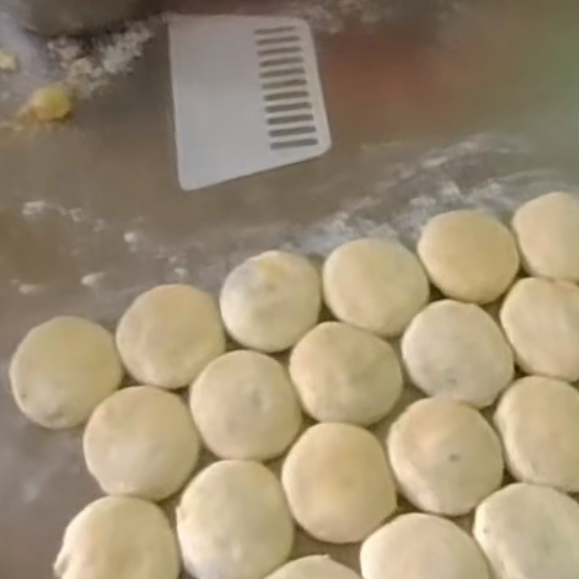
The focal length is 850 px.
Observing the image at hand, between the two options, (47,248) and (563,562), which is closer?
(563,562)

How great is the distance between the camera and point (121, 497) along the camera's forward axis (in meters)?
0.493

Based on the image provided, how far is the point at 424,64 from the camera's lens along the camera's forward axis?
0.657m

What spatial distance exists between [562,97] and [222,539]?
40.8 centimetres

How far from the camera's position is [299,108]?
24.92 inches

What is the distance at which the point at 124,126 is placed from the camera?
627mm

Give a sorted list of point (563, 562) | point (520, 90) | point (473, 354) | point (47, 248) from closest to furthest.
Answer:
point (563, 562) → point (473, 354) → point (47, 248) → point (520, 90)

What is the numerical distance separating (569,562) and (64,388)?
11.79 inches

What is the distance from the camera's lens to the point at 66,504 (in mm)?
503

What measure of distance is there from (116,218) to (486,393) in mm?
275

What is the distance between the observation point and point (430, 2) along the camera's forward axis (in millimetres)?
684

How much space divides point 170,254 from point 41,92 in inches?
6.84

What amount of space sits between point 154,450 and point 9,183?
230 millimetres

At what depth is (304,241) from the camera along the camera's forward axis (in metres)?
0.583

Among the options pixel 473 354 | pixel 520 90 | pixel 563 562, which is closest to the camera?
pixel 563 562

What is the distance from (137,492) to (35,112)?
30.2 centimetres

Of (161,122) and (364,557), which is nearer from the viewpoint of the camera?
(364,557)

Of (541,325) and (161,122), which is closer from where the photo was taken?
(541,325)

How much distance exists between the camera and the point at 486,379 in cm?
51.7

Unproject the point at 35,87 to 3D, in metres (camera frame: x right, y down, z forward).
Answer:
(-0.197, -0.156, 0.638)

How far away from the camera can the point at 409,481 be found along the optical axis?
1.628 ft

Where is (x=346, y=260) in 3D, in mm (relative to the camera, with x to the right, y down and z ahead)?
(37, -20, 555)

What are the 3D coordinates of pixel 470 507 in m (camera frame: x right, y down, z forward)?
(0.101, 0.121, 0.493)
